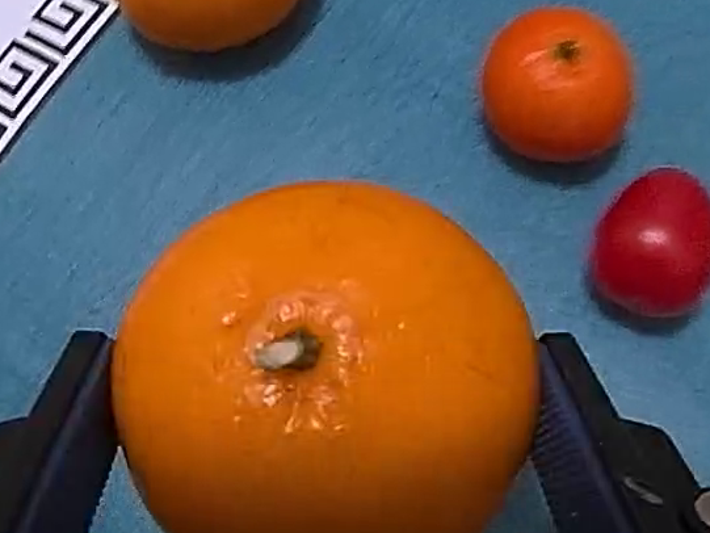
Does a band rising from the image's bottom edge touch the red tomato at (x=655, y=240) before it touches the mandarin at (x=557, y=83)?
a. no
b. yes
b.
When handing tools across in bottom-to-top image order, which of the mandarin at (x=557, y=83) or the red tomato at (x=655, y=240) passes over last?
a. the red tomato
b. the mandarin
b.
